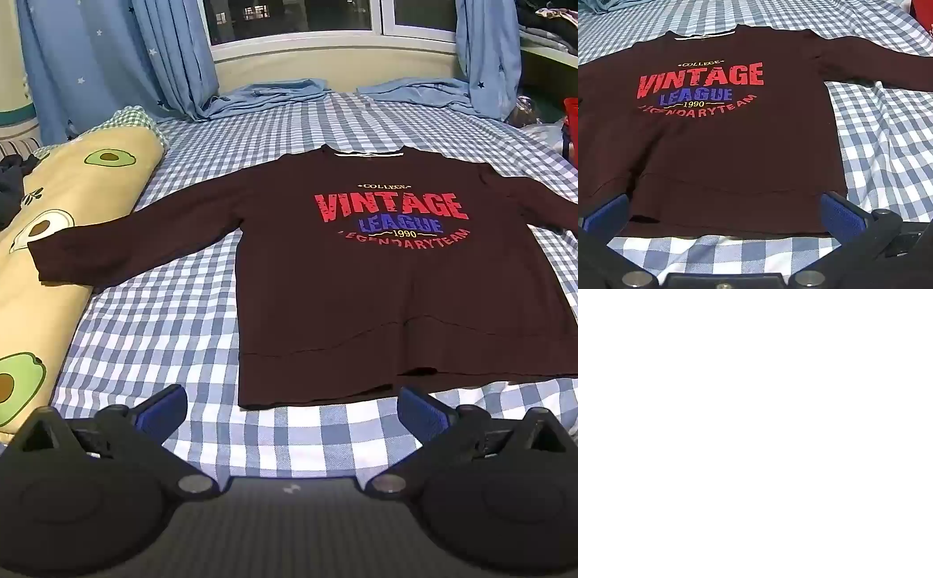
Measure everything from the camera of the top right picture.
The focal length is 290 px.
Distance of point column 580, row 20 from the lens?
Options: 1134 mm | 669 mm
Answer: 1134 mm
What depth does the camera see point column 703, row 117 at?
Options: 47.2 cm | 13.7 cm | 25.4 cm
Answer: 47.2 cm
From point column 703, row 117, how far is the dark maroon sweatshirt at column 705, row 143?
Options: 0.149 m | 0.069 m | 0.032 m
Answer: 0.069 m
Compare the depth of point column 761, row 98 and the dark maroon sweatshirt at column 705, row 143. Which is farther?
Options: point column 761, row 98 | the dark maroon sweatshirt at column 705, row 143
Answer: point column 761, row 98
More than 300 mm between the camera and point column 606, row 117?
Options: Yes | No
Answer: Yes
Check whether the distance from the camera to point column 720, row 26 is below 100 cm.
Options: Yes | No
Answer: Yes
